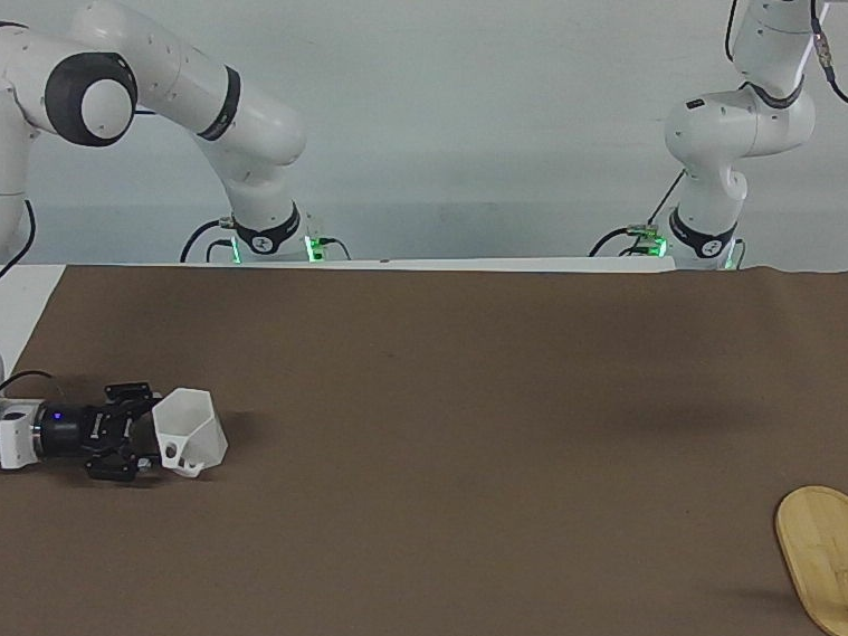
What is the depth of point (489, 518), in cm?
96.1
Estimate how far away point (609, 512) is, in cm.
96.7
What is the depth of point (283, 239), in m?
1.298
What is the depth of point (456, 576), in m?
0.909
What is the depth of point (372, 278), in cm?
122.6
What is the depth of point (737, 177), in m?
1.212
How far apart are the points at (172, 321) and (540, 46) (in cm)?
100.6
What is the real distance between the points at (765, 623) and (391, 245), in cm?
148.0
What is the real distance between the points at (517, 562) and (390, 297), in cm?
53.0
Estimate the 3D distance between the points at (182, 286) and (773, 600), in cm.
106.3
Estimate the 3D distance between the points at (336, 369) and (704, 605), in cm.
64.6
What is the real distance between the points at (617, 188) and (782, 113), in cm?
79.1
